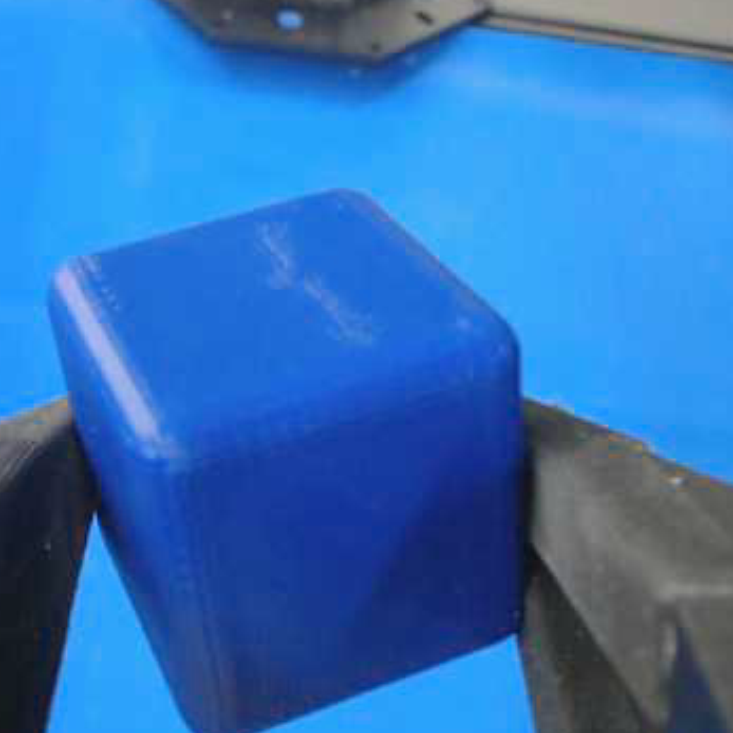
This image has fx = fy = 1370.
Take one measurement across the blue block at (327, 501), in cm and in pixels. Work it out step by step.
Physical span ≈ 5.1 cm
Endpoints: (249, 213), (378, 688)
Span in pixels = √((378 - 249)² + (688 - 213)²) = 492 px
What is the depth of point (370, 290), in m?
0.132
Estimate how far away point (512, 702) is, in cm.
48.5
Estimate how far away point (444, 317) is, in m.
0.127
